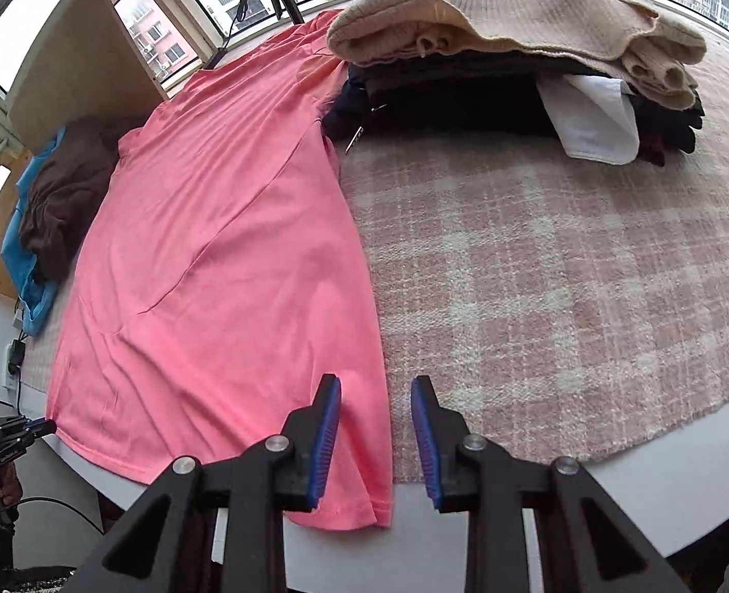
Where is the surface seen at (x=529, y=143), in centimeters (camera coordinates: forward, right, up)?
(16.3, 10.3, 9.7)

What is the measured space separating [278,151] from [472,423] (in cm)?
23.0

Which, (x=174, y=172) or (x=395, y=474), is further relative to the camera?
(x=174, y=172)

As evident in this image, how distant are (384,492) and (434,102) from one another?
0.215 meters

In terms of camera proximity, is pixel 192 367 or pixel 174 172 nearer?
pixel 192 367

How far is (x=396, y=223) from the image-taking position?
17.3cm

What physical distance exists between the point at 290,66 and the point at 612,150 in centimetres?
35.3

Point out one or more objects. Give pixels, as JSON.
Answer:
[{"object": "cream knit", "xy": [517, 12]}]

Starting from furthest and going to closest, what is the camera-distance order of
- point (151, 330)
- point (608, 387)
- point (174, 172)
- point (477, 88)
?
point (174, 172) → point (151, 330) → point (477, 88) → point (608, 387)

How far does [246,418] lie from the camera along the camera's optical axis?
15.3cm

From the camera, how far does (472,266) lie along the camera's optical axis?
14.9cm

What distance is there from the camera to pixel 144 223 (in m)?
0.274

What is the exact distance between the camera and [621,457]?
0.092 meters

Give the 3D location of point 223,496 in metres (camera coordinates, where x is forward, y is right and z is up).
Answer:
(0.063, -0.036, -0.050)

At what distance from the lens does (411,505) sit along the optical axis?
0.119m

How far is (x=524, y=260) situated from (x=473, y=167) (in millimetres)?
67

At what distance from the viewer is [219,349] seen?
6.93 inches

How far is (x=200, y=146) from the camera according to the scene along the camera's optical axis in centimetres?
29.0
